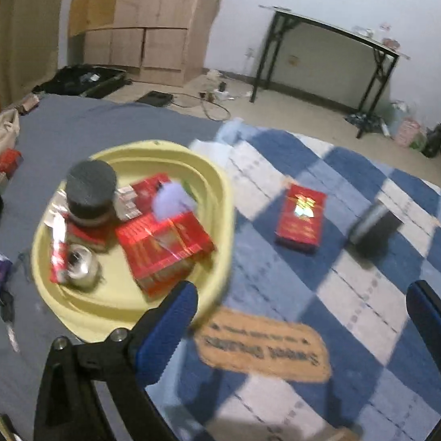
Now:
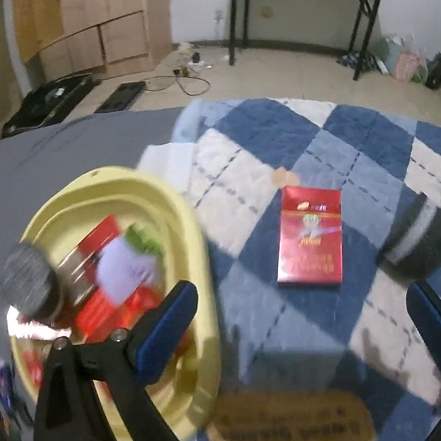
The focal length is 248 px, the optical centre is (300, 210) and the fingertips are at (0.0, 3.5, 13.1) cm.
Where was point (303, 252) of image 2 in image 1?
[295, 223]
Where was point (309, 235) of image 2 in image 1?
[301, 214]
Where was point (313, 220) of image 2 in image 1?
[305, 206]
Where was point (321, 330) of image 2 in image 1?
[298, 278]
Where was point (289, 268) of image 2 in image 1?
[284, 230]
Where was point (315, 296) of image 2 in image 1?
[297, 255]
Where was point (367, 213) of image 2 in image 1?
[341, 215]
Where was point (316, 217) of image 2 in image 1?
[307, 205]
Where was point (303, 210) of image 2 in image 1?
[300, 199]
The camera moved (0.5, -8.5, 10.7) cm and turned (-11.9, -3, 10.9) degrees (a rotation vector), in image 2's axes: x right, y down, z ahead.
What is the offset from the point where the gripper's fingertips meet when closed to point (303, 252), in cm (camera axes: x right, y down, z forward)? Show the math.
Match in image 1: (295, 223)
Lens distortion: small
Corrected for the turn = (295, 223) rotated by (11.9, 3, -10.9) degrees = (306, 171)
Shift in y = 171 - 252 = -81 px
Pixels from centre = 171 - 210 = -39 px
Depth = (focal length × move down - pixels from centre × move ahead) / shift = (248 × (-8.5) - (-39) × 10.7) / (-81) = (-2108 - (-417.3)) / (-81) = -1690.7 / (-81) = 20.9 cm
Right of the camera = (x - centre x) × depth / focal length = (303 - 300) × 20.9 / 248 = 0.3 cm
Down from the camera = (y - centre y) × depth / focal length = (252 - 210) × 20.9 / 248 = 3.5 cm
Offset = (right, down, depth) - fingertips = (0.3, 3.5, 20.9) - (0.0, 3.5, 13.1) = (0.3, 0.0, 7.8) cm
Between the fingers? no
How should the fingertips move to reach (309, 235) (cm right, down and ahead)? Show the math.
Match in image 1: (301, 214)
Lens distortion: small
Corrected for the turn = (301, 214) rotated by (11.9, 3, -10.9) degrees = (310, 161)
Shift in y = 161 - 235 = -74 px
Pixels from centre = 161 - 210 = -49 px
Depth = (focal length × move down - pixels from centre × move ahead) / shift = (248 × (-8.5) - (-49) × 10.7) / (-74) = (-2108 - (-524.3)) / (-74) = -1583.7 / (-74) = 21.4 cm
Right of the camera = (x - centre x) × depth / focal length = (309 - 300) × 21.4 / 248 = 0.8 cm
Down from the camera = (y - centre y) × depth / focal length = (235 - 210) × 21.4 / 248 = 2.2 cm
Offset = (right, down, depth) - fingertips = (0.8, 2.2, 21.4) - (0.0, 3.5, 13.1) = (0.8, -1.3, 8.3) cm
Between the fingers? no
